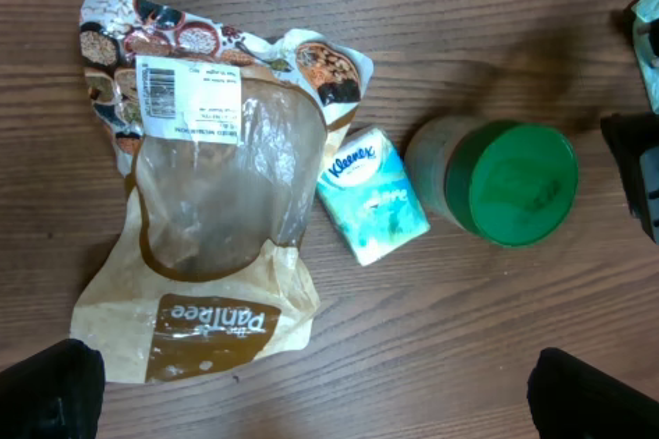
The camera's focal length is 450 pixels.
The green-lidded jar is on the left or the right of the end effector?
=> The side of the gripper that the green-lidded jar is on is the right.
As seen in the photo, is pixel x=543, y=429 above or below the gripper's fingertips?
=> In the photo, pixel x=543, y=429 is below the gripper's fingertips.
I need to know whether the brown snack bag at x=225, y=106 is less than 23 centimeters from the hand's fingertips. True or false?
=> True
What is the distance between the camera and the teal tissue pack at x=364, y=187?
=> The distance between the lens and the teal tissue pack at x=364, y=187 is 27.5 centimeters.
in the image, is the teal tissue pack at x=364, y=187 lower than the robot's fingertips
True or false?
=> False.
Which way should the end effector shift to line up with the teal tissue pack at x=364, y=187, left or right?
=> Relative to my fingers, the teal tissue pack at x=364, y=187 is on my right.
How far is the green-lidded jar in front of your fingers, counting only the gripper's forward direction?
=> The green-lidded jar lies ahead of the gripper tips, along the gripper axis, by 14.4 centimeters.
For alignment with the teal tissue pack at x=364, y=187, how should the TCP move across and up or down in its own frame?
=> To center the teal tissue pack at x=364, y=187 on the tool axis, the gripper moves 3.1 centimeters to the right and 3.8 centimeters down.
